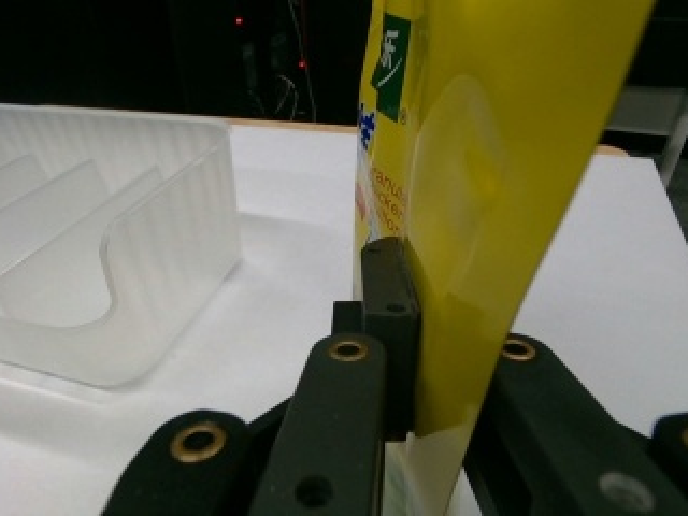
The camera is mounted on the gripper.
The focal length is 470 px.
[INFO] range to the point at (190,22): 138.0 centimetres
[INFO] the point at (16,136) camera distance: 33.7 centimetres
[INFO] the point at (65,396) depth (from camera): 23.7 centimetres
[INFO] closer to camera (the point at (396,362) vs the point at (138,170)): the point at (396,362)
[INFO] deeper object, the point at (304,248) vs the point at (345,381): the point at (304,248)
[INFO] direct distance the point at (16,136)–the point at (396,362): 36.6 centimetres
